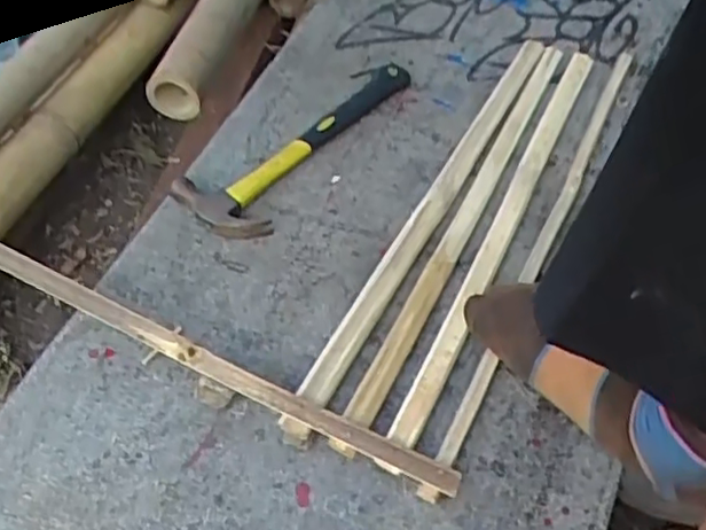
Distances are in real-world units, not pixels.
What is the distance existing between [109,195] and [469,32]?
539 millimetres

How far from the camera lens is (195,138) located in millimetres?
1095

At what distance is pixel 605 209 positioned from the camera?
0.425 meters

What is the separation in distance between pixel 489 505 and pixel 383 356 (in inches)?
5.36

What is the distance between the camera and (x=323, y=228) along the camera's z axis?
0.674 meters

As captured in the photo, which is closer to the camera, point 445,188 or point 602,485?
point 602,485

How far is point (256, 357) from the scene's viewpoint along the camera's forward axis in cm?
59.6

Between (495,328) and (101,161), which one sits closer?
(495,328)

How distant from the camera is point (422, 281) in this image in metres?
0.630

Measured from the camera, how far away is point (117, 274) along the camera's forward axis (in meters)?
0.638

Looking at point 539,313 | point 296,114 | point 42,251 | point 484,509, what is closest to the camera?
point 539,313

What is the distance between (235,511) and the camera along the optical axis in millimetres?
530

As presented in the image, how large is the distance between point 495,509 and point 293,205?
31.8 centimetres

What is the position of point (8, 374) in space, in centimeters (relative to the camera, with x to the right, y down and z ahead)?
(-40.7, 12.9, 85.2)

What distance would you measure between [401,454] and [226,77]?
2.214ft

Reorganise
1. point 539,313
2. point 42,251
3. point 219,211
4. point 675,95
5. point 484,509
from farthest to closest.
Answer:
point 42,251, point 219,211, point 484,509, point 539,313, point 675,95

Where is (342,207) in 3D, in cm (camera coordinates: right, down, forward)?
(-1.0, -5.4, 68.7)

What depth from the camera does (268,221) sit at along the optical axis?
0.660 m

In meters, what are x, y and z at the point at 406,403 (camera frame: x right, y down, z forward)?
(0.041, 0.106, 0.566)

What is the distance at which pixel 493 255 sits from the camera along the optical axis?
0.652 meters

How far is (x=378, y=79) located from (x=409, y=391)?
36.5 centimetres

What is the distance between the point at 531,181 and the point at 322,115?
218 mm
